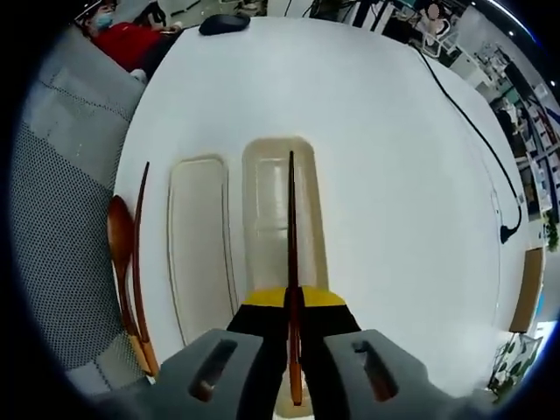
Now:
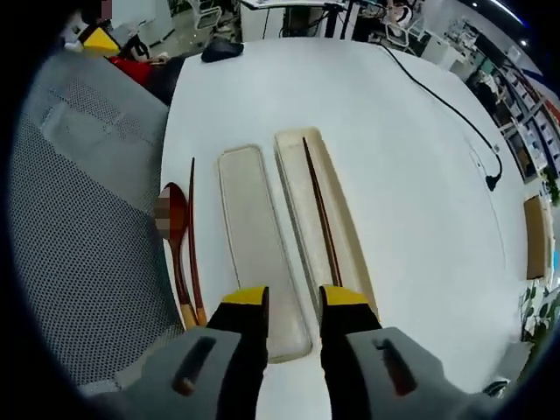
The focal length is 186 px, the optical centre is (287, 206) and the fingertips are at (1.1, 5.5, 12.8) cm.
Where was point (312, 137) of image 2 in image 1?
[300, 154]
